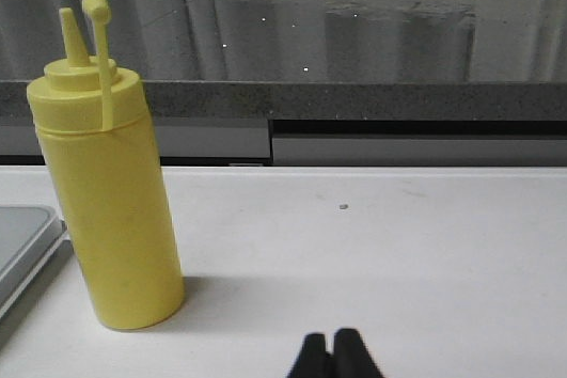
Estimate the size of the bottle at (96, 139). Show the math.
Real size ≈ 20.0 cm
Opposite edges: (63, 8), (145, 326)
Apparent size = sqrt((145 - 63)^2 + (326 - 8)^2) = 328 px
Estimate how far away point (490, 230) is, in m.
0.47
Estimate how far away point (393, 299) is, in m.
0.39
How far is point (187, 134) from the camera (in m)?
0.58
